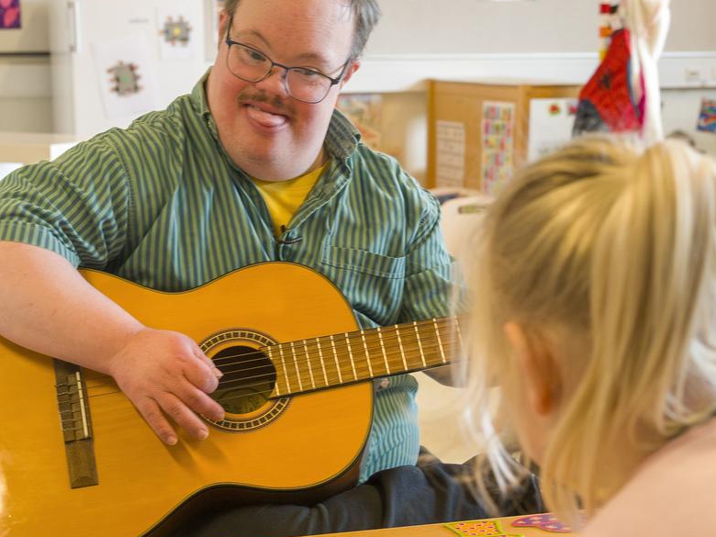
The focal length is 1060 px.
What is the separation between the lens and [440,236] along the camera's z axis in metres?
1.65

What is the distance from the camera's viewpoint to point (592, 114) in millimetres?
4078

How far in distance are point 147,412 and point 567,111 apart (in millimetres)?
3502

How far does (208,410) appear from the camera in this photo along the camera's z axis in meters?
1.33

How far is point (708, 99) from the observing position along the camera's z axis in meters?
5.45

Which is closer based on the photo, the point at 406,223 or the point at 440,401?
the point at 406,223

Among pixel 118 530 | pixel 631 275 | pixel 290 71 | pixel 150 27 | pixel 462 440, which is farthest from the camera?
pixel 150 27

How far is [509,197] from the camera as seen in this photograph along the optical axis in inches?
29.1

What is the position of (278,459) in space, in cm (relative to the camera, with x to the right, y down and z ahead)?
(-10, 24, 135)

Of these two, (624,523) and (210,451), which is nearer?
(624,523)

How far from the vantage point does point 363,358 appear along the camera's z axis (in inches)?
55.9

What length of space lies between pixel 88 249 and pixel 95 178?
0.32 ft

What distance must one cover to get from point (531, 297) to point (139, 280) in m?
0.90

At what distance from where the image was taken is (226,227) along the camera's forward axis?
152cm

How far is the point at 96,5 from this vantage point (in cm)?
388

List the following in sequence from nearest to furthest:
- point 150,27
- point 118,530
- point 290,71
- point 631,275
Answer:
point 631,275, point 118,530, point 290,71, point 150,27

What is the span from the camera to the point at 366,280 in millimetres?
1569

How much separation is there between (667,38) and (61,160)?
434cm

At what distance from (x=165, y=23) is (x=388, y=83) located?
1.28 metres

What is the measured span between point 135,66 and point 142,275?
2.60 metres

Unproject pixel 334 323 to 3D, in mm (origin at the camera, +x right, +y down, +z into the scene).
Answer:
(-32, 75, 1442)

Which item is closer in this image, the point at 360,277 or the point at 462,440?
the point at 360,277

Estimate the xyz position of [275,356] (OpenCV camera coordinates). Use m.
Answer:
(-0.11, 0.12, 1.41)
